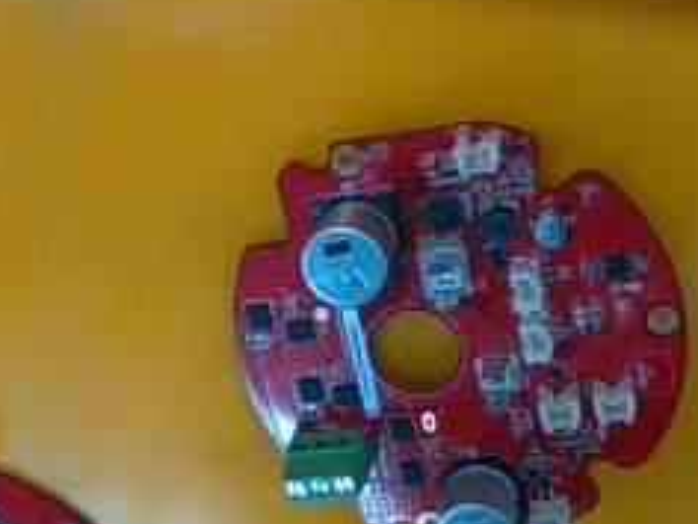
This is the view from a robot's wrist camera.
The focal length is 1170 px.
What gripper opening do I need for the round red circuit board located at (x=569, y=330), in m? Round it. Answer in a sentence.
Side to side, the width of the round red circuit board located at (x=569, y=330) is about 0.09m.
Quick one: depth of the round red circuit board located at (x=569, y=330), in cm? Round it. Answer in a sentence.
The range from the camera to the round red circuit board located at (x=569, y=330) is 23cm.
